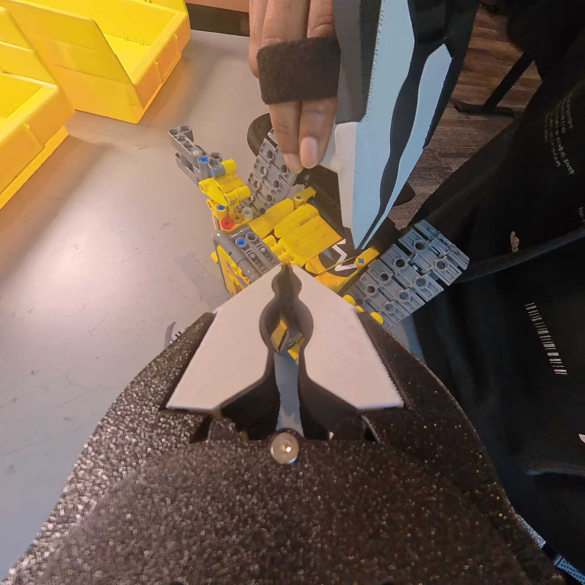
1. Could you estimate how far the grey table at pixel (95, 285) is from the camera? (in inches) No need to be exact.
9 inches
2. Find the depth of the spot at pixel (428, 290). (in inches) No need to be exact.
6 inches
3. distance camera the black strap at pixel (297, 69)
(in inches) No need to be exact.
4 inches
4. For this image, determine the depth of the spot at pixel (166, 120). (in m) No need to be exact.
0.33 metres
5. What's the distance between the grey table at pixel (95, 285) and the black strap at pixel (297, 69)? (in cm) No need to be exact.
24 centimetres
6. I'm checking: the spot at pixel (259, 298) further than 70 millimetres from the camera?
yes
